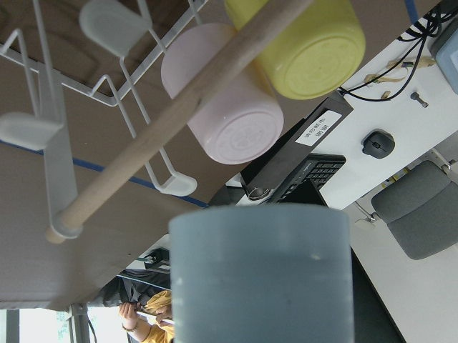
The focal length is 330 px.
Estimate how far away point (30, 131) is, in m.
0.157
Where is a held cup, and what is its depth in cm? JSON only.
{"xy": [260, 271], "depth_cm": 10.0}
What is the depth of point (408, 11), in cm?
40.2
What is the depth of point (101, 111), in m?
0.352
